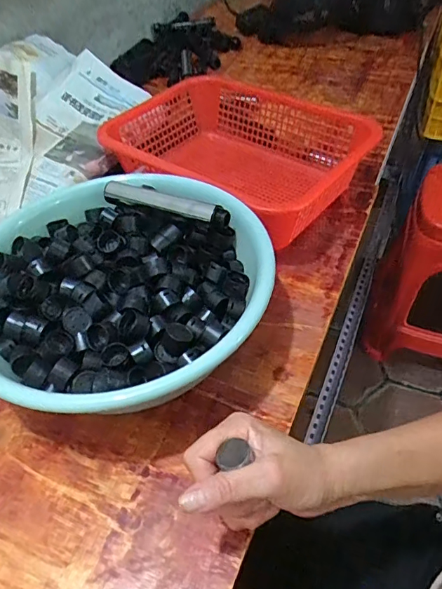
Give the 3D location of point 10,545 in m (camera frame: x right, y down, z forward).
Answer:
(-0.168, 0.201, 0.364)

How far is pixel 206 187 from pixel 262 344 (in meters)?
0.185

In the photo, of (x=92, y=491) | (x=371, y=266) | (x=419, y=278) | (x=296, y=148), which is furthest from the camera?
(x=371, y=266)

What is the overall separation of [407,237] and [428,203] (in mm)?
97

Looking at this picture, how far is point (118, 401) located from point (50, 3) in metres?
0.787

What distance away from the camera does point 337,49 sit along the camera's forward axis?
0.916 m

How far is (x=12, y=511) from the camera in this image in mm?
382

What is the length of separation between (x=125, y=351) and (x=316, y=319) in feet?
0.713

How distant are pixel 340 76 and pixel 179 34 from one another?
1.215ft

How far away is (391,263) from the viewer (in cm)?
112.3

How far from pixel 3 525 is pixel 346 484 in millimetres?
279

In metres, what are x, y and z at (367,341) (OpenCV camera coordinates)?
(0.373, 0.120, 1.153)

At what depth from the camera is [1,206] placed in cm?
58.5

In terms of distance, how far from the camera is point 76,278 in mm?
455

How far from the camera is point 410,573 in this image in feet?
1.538

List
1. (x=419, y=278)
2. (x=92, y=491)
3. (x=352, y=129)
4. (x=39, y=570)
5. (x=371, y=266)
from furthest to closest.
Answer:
(x=371, y=266) → (x=419, y=278) → (x=352, y=129) → (x=92, y=491) → (x=39, y=570)

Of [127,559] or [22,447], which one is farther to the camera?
[22,447]

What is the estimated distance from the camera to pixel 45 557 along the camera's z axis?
1.169 feet

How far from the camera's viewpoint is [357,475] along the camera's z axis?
321 millimetres

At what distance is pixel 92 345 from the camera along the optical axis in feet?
1.362

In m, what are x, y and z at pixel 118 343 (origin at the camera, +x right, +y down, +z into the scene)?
(-0.092, 0.044, 0.406)

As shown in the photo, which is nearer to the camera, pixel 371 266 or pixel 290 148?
pixel 290 148

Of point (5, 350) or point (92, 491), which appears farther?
point (5, 350)
